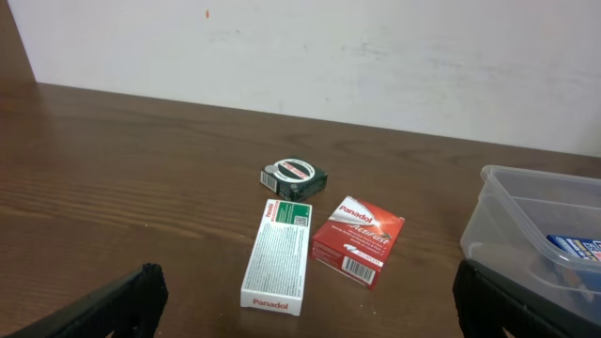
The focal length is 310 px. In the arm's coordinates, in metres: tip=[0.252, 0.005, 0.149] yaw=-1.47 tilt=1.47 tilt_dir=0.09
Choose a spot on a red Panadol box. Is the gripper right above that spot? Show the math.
Red Panadol box: at (355, 238)
Where the gripper would land: below the image
Error right in the image ≈ 0.071 m
Error up in the image ≈ 0.157 m
Image right, in the arm's axes = (cos(yaw), sin(yaw)) = (cos(-1.47), sin(-1.47)) = (0.101, -0.995)
Image up, in the arm's axes = (-sin(yaw), cos(yaw)) = (0.995, 0.101)
Move = error right · image right + error up · image up = 0.071 · (0.101, -0.995) + 0.157 · (0.995, 0.101) = (0.163, -0.055) m
New position = tip + move = (0.252, 0.005) + (0.163, -0.055) = (0.415, -0.050) m
Distance to move = √(0.163² + (-0.055)²) = 0.172 m
Lined up (within 0.02 m)? 0.172 ≥ 0.02, so no
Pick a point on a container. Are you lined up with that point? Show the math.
Container: at (537, 205)
Where the gripper would land: below the image
Error right in the image ≈ 0.282 m
Error up in the image ≈ 0.206 m
Image right, in the arm's axes = (cos(yaw), sin(yaw)) = (cos(-1.47), sin(-1.47)) = (0.101, -0.995)
Image up, in the arm's axes = (-sin(yaw), cos(yaw)) = (0.995, 0.101)
Move = error right · image right + error up · image up = 0.282 · (0.101, -0.995) + 0.206 · (0.995, 0.101) = (0.233, -0.260) m
New position = tip + move = (0.252, 0.005) + (0.233, -0.260) = (0.485, -0.255) m
Distance to move = √(0.233² + (-0.260)²) = 0.349 m
Lined up (within 0.02 m)? 0.349 ≥ 0.02, so no
